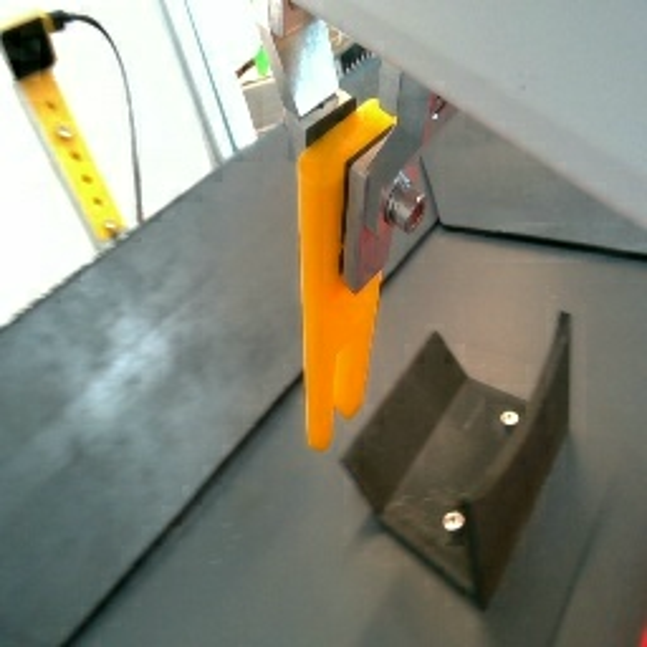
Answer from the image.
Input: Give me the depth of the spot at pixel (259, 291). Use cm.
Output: In this image, the depth of the spot at pixel (259, 291) is roughly 42.1cm.
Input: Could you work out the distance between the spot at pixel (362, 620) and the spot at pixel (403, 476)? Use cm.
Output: Going straight from the spot at pixel (362, 620) to the spot at pixel (403, 476) covers 7.9cm.
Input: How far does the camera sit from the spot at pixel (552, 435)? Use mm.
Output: In this image, the depth of the spot at pixel (552, 435) is roughly 250mm.
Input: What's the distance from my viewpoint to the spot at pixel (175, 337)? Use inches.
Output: The z-distance from the camera to the spot at pixel (175, 337) is 15.2in.
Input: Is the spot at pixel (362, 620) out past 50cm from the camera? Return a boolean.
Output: false
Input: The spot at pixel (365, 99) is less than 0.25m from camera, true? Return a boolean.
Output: false
